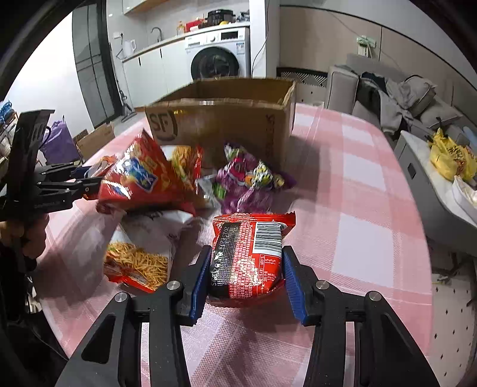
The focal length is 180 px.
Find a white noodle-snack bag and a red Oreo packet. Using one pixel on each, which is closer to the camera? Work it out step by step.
White noodle-snack bag: at (141, 247), depth ≈ 15.4 cm
Red Oreo packet: at (246, 262), depth ≈ 10.2 cm
Comparison: 10.2 < 15.4
Closer: red Oreo packet
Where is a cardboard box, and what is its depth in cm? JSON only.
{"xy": [247, 112], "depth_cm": 19.5}
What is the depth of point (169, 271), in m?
0.16
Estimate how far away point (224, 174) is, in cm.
20.0
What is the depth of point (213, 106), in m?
0.20
